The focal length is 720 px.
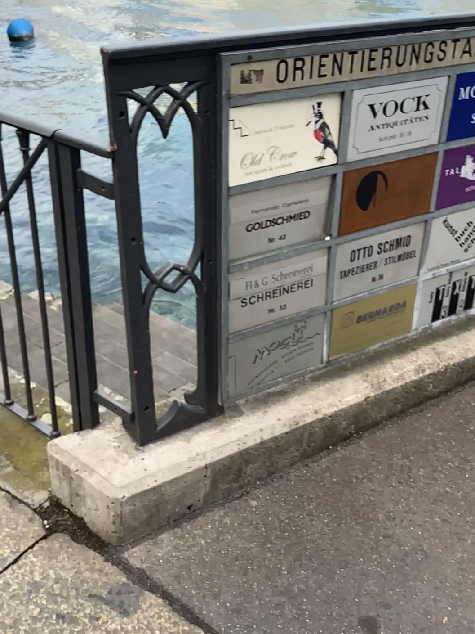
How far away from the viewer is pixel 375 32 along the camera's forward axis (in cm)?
168

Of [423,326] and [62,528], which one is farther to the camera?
[423,326]

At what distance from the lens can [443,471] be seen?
6.80 ft

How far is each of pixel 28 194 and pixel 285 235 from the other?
2.18ft

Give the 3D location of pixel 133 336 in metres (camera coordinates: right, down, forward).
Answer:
(-0.26, 0.05, 1.78)

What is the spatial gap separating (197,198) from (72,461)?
778 mm

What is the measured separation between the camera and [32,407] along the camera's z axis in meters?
2.41

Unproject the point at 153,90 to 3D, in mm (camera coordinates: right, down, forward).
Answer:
(-174, -470, 1488)

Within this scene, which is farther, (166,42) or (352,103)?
(352,103)

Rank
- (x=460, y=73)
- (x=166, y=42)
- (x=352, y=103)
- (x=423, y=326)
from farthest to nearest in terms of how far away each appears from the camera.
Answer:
(x=423, y=326)
(x=460, y=73)
(x=352, y=103)
(x=166, y=42)

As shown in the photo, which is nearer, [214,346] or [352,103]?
[352,103]

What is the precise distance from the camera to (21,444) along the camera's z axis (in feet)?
7.35

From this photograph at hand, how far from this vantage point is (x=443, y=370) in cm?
229

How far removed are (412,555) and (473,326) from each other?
88cm

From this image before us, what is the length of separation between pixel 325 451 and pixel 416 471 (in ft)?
0.87

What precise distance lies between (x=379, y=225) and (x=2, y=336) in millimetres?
1343

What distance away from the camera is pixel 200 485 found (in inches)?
75.6

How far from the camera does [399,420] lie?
2.26m

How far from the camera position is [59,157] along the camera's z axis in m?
1.66

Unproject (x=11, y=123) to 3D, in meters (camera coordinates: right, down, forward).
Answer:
(-0.55, -0.47, 1.75)

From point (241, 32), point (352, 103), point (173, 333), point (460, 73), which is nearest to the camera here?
point (241, 32)

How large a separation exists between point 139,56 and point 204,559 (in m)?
1.20

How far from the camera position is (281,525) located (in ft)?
6.29
